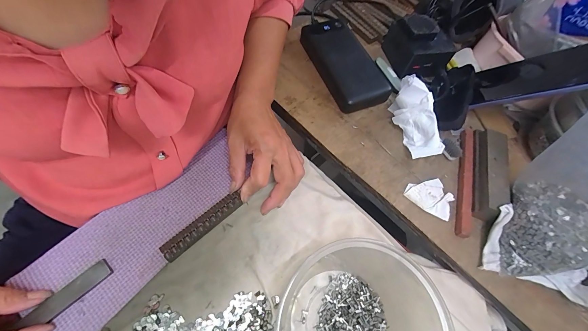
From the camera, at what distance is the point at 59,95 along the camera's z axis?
0.627 ft

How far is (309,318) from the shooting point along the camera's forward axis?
0.878ft

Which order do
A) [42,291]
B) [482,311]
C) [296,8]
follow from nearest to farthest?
[42,291], [482,311], [296,8]

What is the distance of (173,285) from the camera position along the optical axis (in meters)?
0.26

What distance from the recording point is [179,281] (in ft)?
0.86

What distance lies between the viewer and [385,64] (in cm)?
38.8

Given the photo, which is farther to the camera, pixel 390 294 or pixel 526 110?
pixel 526 110

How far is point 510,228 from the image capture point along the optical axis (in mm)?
274

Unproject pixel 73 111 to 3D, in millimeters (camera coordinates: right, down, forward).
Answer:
(-167, -41, 196)

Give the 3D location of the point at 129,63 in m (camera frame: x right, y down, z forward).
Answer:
(-0.116, -0.072, 0.182)

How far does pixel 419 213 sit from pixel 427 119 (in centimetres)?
11.5

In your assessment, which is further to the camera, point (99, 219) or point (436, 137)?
point (436, 137)

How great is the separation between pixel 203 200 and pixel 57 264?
15.0cm

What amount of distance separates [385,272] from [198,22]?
0.30 metres

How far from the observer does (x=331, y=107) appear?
1.166 feet

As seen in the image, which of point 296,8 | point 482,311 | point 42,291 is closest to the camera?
point 42,291

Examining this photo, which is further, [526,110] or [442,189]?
[526,110]

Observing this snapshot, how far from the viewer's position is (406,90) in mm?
319

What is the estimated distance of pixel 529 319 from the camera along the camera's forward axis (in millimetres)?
258

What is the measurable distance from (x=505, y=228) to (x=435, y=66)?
0.23 meters

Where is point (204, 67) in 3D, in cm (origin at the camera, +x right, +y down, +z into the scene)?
(-7.9, -8.6, 22.8)

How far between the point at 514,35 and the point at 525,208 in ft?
0.84

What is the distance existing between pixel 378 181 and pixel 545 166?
0.21 m
